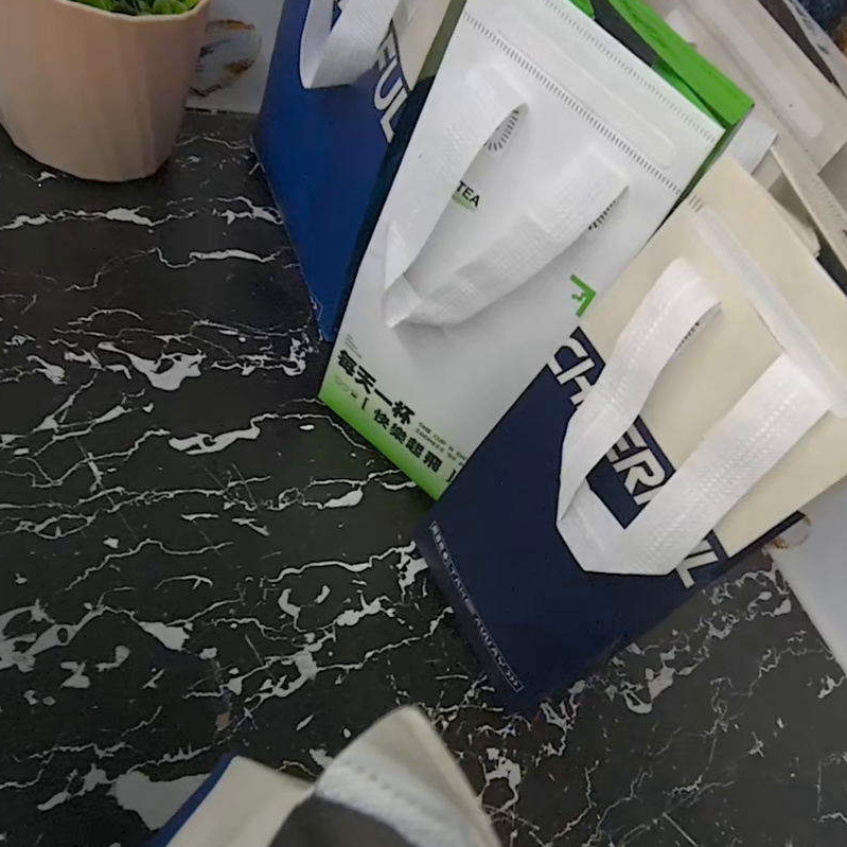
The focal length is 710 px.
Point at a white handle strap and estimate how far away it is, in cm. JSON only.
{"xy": [590, 182], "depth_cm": 30.9}
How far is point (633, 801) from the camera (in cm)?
42.7
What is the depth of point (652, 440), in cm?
29.8
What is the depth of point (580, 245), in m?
0.333
